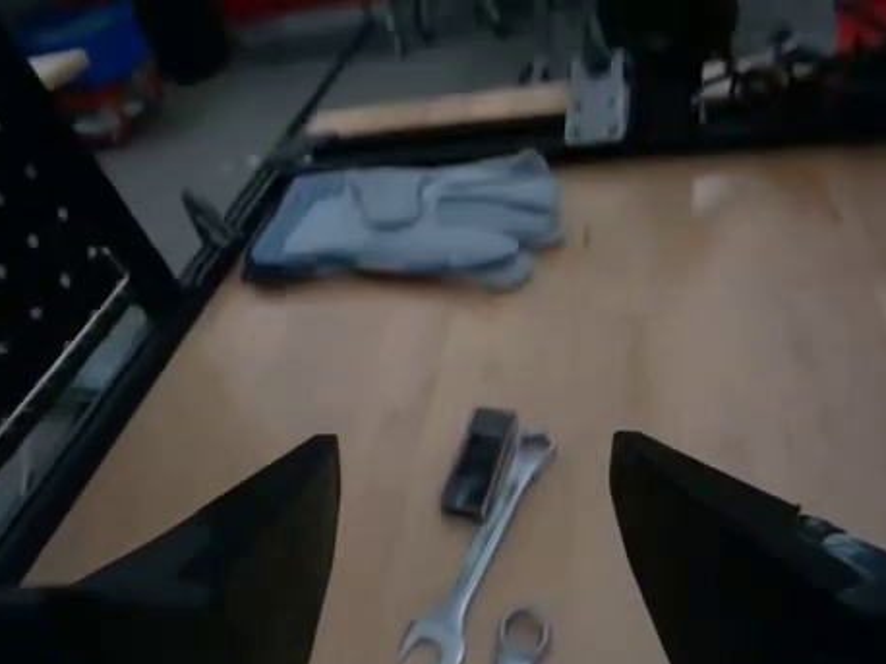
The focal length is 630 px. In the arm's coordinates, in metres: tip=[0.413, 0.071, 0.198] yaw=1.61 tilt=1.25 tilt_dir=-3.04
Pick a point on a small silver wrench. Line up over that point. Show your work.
Small silver wrench: pixel (519, 657)
Going straight down, the gripper lands: below the picture
Gap right in the picture ~ -0.001 m
Gap up in the picture ~ 0.056 m
Picture right, in the arm's axes = (cos(yaw), sin(yaw)) = (cos(1.61), sin(1.61)) = (-0.039, 0.999)
Picture up, in the arm's axes = (-sin(yaw), cos(yaw)) = (-0.999, -0.039)
Move = gap right * picture right + gap up * picture up = -0.001 * (-0.039, 0.999) + 0.056 * (-0.999, -0.039) = (-0.056, -0.003) m
Target = tip + move = (0.413, 0.071) + (-0.056, -0.003) = (0.357, 0.068) m
Length of the move = sqrt((-0.056)**2 + (-0.003)**2) = 0.056 m
Lined up to begin with (within 0.02 m)? 0.056 >= 0.02, so no
